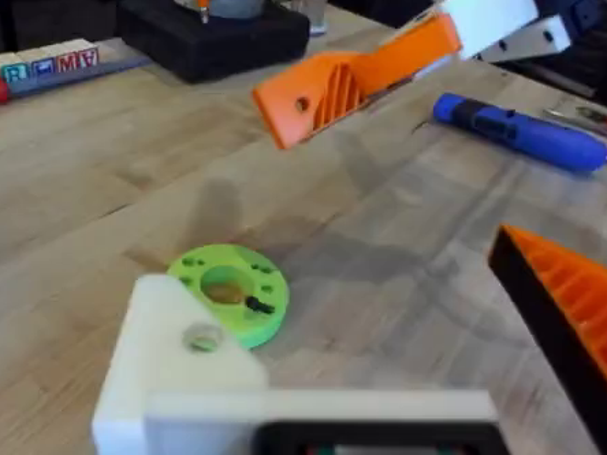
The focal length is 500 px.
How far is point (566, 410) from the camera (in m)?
0.335
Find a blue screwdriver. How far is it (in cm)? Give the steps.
Location: (516, 130)
Edges: (516, 150), (527, 115)
Size in the image = sqrt((527 - 516)^2 + (150 - 115)^2) = 37 px
Real size ≈ 4.4 cm
Depth = focal length * real size / size in the image = 500 * 4.4 / 37 = 59.5 cm
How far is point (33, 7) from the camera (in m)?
2.905
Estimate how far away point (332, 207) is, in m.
0.477
